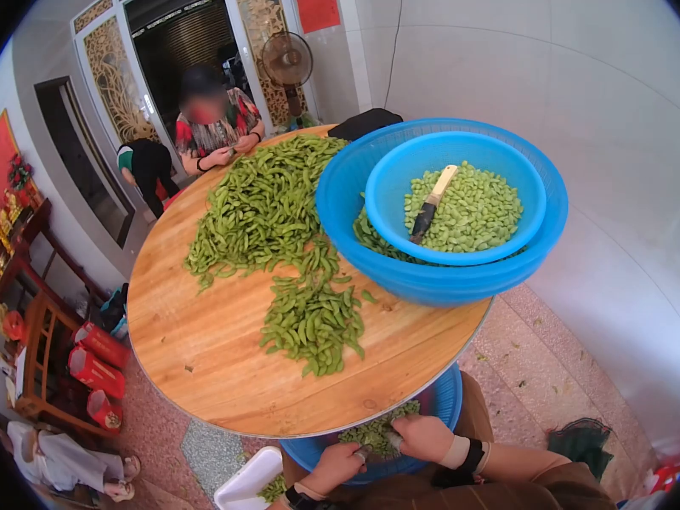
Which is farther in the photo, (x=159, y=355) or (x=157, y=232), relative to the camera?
(x=157, y=232)

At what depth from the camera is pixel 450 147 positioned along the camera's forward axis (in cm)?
44.7

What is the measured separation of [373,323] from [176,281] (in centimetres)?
54.1

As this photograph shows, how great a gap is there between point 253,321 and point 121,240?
8.136ft

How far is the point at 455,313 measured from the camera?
16.71 inches

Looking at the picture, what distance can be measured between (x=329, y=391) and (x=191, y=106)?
4.160 feet

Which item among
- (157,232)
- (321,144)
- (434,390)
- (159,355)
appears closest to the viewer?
(159,355)

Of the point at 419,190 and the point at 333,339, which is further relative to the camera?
the point at 419,190

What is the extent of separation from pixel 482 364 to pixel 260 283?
1.044 meters

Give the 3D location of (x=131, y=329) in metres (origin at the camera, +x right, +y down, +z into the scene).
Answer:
(-0.585, 0.210, 0.536)

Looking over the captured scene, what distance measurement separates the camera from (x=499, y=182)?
0.396 meters

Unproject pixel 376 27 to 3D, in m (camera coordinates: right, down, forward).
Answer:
(0.257, -1.698, 1.395)

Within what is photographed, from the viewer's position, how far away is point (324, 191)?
0.418 meters

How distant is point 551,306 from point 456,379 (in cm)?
112.0

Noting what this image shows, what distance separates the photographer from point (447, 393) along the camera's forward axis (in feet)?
1.584

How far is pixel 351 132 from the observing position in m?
0.941

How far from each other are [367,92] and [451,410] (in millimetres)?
2010

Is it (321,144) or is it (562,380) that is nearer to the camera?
(321,144)

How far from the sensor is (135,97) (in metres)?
1.729

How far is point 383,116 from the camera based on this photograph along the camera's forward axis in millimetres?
935

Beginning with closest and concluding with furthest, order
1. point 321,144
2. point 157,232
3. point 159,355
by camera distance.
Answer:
point 159,355 < point 321,144 < point 157,232

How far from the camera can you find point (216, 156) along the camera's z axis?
1.009 metres

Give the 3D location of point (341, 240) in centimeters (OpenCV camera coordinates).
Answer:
(0.3, -2.0, 35.8)
